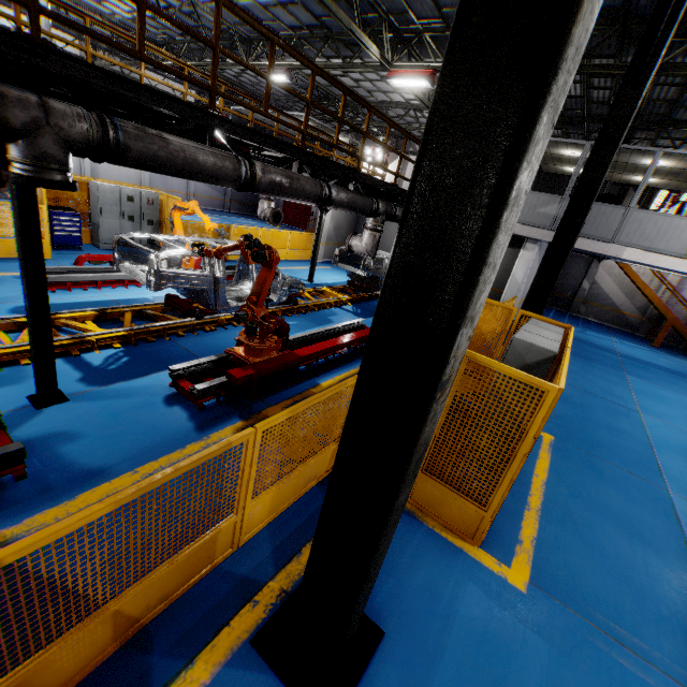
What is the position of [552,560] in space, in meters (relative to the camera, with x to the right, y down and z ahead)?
(2.57, 2.68, 4.23)

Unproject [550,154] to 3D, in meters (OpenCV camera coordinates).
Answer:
(8.56, -7.85, 14.23)

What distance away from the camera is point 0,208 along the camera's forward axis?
9.01m

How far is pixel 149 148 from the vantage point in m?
4.07

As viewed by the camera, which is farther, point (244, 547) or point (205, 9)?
point (205, 9)

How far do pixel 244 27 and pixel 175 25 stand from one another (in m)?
14.1

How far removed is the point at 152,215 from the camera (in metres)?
13.2

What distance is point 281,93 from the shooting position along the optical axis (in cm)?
2344

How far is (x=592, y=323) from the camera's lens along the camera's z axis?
21547 mm

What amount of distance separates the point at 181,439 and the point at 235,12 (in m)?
5.94

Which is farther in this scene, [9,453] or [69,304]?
[69,304]

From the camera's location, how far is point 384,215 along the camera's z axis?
895cm

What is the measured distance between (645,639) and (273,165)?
7.83m

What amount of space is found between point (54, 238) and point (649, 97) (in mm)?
20847

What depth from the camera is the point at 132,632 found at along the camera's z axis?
105 inches

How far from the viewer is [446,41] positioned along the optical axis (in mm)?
11781

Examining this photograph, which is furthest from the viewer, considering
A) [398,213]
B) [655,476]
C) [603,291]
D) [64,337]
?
[603,291]

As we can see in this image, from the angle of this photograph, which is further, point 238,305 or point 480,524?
point 238,305

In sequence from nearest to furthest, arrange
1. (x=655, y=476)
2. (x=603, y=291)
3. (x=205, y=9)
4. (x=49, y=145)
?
(x=49, y=145), (x=655, y=476), (x=205, y=9), (x=603, y=291)

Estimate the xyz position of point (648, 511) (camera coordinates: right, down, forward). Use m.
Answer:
(4.94, 2.72, 5.55)

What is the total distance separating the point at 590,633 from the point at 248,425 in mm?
4687

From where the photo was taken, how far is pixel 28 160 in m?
3.34

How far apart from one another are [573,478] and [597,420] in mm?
3312
